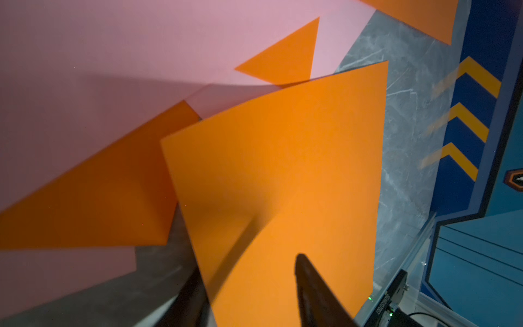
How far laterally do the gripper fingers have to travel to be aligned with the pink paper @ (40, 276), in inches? 3 in left
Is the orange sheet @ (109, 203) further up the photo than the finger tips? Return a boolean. true
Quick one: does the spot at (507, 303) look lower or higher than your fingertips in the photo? lower
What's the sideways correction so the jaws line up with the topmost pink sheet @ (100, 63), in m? 0.05 m left
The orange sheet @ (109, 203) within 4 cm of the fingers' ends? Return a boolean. false
